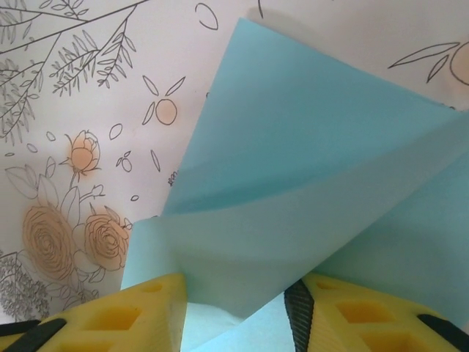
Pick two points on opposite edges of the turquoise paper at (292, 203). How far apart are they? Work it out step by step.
True size ≈ 8.7 cm
Edges: (236, 315), (360, 72)
Size in the image = sqrt((360 - 236)^2 + (315 - 72)^2) = 273 px
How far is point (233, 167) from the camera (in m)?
0.09
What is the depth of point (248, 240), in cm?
9.3
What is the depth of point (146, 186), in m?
0.11
